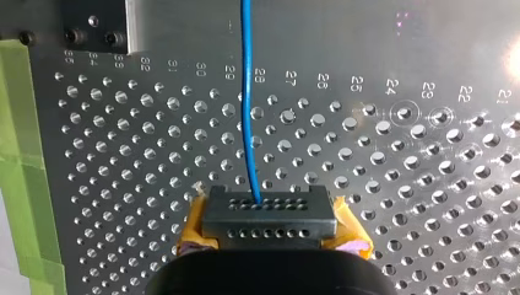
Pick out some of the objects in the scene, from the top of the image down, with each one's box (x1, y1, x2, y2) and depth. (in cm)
1. black metal bracket: [60, 0, 129, 54]; 24.4 cm
2. green tape: [0, 41, 66, 295]; 31.1 cm

